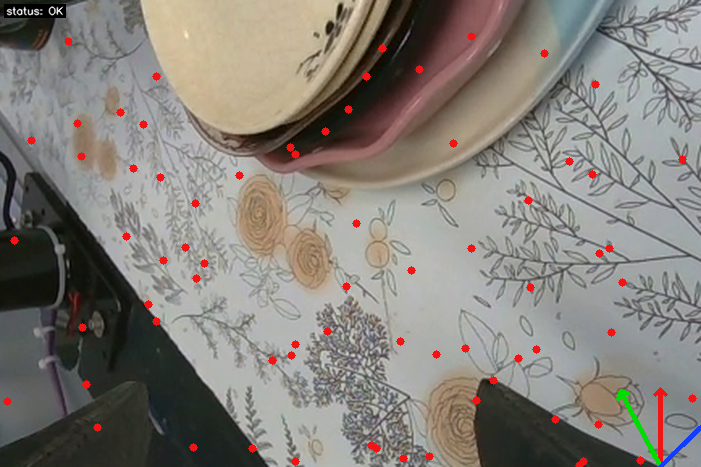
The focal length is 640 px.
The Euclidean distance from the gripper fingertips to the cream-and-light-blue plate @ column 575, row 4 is 13.4 cm.
